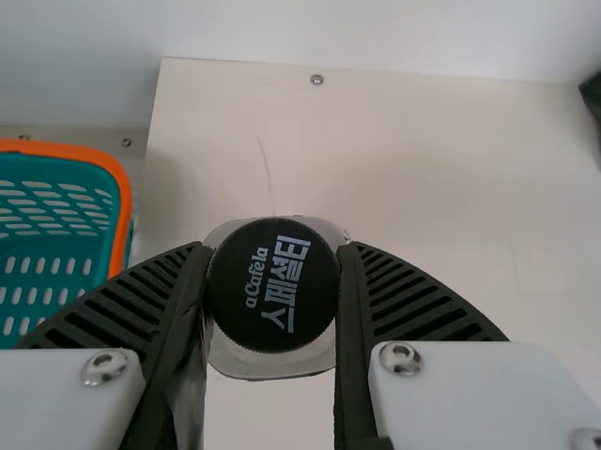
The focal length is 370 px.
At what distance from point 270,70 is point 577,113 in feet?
1.190

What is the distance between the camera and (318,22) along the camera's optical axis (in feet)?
1.178

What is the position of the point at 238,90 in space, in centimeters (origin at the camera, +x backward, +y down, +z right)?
(-39.2, -13.8, -6.7)

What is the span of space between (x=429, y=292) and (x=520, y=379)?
34 mm

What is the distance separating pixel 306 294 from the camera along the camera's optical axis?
102 millimetres

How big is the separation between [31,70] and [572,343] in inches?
24.67

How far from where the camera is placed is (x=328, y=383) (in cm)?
30.4

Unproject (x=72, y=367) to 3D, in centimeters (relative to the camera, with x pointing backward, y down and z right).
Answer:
(-6.5, 2.6, -4.1)

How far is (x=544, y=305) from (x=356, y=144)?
0.238 meters

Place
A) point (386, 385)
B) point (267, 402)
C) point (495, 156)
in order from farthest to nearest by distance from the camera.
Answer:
point (495, 156), point (267, 402), point (386, 385)

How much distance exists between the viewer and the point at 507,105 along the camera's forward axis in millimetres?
421

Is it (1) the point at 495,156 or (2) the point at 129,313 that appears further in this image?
(1) the point at 495,156

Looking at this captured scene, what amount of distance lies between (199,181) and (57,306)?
0.827ft

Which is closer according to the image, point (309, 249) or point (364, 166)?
point (309, 249)

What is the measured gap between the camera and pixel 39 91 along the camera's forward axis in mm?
439

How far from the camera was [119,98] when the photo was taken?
1.487 feet

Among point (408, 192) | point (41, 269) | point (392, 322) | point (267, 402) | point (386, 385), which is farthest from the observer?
point (41, 269)

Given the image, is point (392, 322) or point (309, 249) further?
point (309, 249)

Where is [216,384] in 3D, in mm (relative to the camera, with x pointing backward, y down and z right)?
(-295, 134, -68)

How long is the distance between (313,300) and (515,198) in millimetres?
358

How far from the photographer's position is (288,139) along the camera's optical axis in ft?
1.240

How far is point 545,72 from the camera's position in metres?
0.424

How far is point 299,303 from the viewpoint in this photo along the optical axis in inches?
3.99
